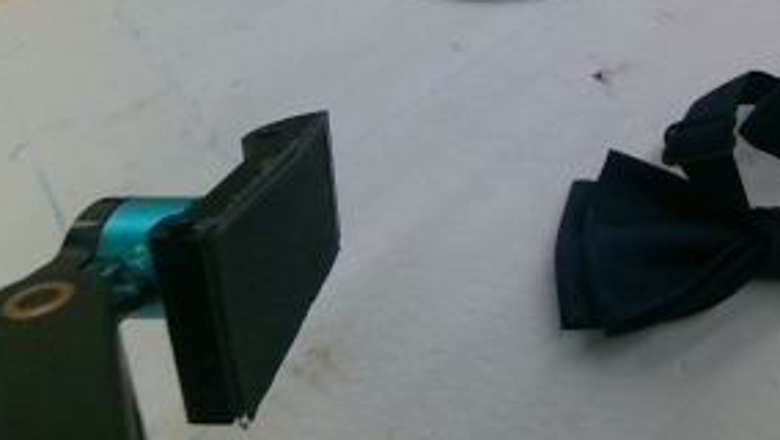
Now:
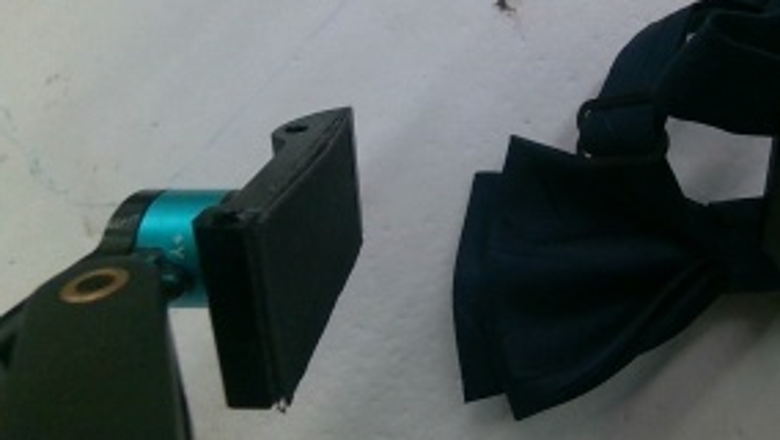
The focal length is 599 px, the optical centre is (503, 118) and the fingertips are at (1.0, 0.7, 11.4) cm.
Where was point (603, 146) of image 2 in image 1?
[684, 152]
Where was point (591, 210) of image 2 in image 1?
[667, 203]
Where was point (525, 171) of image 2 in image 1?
[618, 173]
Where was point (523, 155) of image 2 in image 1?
[617, 163]
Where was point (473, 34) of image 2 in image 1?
[575, 92]
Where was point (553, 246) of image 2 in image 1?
[638, 223]
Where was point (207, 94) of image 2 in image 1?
[360, 108]
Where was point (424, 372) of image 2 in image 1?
[520, 317]
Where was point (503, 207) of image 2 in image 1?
[597, 199]
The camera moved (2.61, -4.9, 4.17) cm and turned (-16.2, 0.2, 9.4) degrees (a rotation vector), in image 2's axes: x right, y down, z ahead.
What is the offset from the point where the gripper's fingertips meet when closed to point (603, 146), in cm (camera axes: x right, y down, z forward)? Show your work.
In image 1: (684, 152)
Lens distortion: small
Corrected for the turn = (684, 152) rotated by (16.2, -0.2, -9.4) degrees = (676, -50)
Shift in y = -50 − 146 = -196 px
Pixels from centre = -50 − 118 = -168 px
Depth = (focal length × move down − pixels from centre × move ahead) ÷ shift = (599 × (-4.9) − (-168) × 4.17) ÷ (-196) = (-2935.1 − (-700.56)) ÷ (-196) = -2234.54 ÷ (-196) = 11.4 cm
Right of the camera = (x − centre x) × depth ÷ focal length = (603 − 503) × 11.4 ÷ 599 = 1.9 cm
Down from the camera = (y − centre y) × depth ÷ focal length = (146 − 118) × 11.4 ÷ 599 = 0.5 cm
Offset = (right, down, depth) − fingertips = (1.9, 0.5, 11.4) − (1.0, 0.7, 11.4) = (0.9, -0.2, 0.0) cm
Between the fingers? yes
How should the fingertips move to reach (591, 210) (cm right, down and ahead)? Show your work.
In image 1: (667, 203)
Lens distortion: small
Corrected for the turn = (667, 203) rotated by (16.2, -0.2, -9.4) degrees = (664, 5)
Shift in y = 5 − 210 = -205 px
Pixels from centre = 5 − 118 = -113 px
Depth = (focal length × move down − pixels from centre × move ahead) ÷ shift = (599 × (-4.9) − (-113) × 4.17) ÷ (-205) = (-2935.1 − (-471.21)) ÷ (-205) = -2463.89 ÷ (-205) = 12.0 cm
Right of the camera = (x − centre x) × depth ÷ focal length = (591 − 503) × 12.0 ÷ 599 = 1.8 cm
Down from the camera = (y − centre y) × depth ÷ focal length = (210 − 118) × 12.0 ÷ 599 = 1.8 cm
Offset = (right, down, depth) − fingertips = (1.8, 1.8, 12.0) − (1.0, 0.7, 11.4) = (0.8, 1.1, 0.6) cm
Between the fingers? maybe
